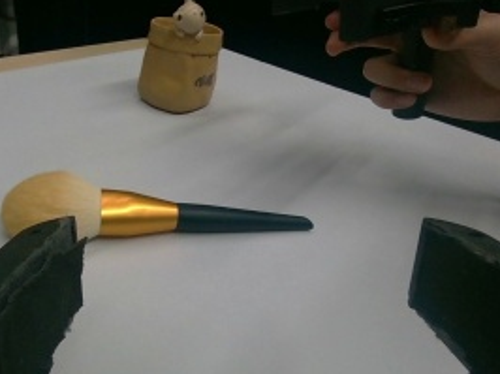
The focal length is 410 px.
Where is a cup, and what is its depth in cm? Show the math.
Pixel: (177, 64)
Edges: (147, 47), (217, 62)
Size in pixels = √((217 − 147)² + (62 − 47)²) = 72 px
True size ≈ 6.9 cm
Depth = focal length × true size / size in pixels = 410 × 6.9 / 72 = 39.3 cm
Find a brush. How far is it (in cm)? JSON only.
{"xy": [141, 213], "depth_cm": 24.3}
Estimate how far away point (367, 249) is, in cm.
28.4
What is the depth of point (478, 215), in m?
0.354
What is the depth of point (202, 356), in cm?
19.2
